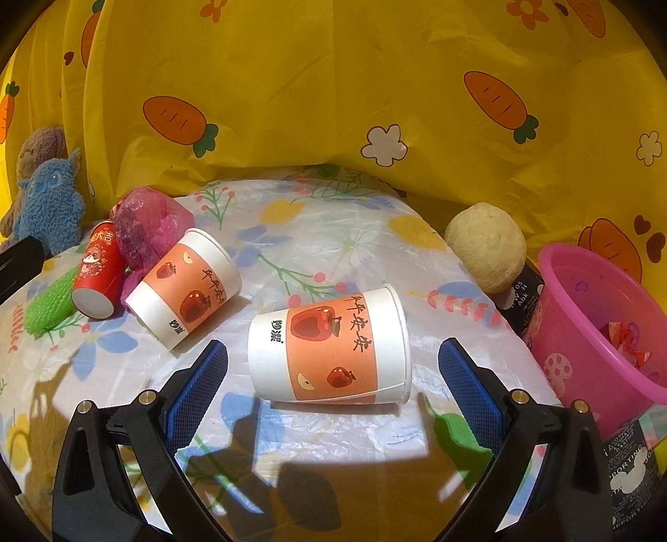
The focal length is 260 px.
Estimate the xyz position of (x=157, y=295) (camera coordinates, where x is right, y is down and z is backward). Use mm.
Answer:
(-119, 15, -147)

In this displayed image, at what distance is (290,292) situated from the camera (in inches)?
9.05

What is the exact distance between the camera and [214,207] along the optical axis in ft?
1.154

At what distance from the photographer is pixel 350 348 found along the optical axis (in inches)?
4.63

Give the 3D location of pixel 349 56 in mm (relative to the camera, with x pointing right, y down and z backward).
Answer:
(22, -258, -226)

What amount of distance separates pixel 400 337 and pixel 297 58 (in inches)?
12.74

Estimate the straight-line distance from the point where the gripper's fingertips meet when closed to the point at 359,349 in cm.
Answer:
1.7

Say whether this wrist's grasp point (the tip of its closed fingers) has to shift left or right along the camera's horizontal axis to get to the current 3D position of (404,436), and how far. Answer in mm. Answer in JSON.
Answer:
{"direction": "right", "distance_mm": 43}

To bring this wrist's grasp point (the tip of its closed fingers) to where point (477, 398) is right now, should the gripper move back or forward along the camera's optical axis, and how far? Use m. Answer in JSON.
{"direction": "back", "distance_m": 0.057}

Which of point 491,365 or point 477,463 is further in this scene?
point 491,365

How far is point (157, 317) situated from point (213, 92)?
1.182 ft

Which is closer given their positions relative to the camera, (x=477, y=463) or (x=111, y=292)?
(x=477, y=463)

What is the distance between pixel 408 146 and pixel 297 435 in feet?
1.158

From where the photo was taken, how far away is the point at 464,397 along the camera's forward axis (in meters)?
0.082

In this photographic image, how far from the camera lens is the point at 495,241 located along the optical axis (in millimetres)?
305

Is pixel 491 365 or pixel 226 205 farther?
pixel 226 205

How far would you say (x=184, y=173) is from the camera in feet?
1.250

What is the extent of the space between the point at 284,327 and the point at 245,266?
0.496ft

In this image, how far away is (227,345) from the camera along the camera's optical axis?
0.591 feet

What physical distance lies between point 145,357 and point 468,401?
218mm

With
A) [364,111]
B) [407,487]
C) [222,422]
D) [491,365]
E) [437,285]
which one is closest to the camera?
[407,487]

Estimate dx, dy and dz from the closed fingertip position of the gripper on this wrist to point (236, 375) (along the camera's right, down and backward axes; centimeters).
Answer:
(-6.7, 3.4, -3.2)

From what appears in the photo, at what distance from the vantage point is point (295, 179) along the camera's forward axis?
1.292 ft

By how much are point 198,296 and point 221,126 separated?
325mm

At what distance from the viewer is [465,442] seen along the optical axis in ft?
0.396

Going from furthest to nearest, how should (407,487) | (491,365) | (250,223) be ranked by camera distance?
(250,223) > (491,365) > (407,487)

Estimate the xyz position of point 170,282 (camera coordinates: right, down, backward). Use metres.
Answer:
(-0.112, 0.006, -0.154)
